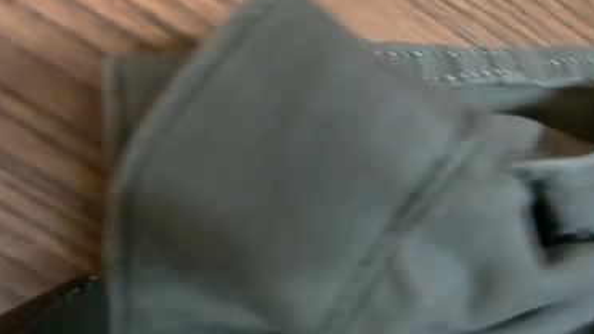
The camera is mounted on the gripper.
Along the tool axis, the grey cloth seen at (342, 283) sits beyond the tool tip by 1 centimeter.
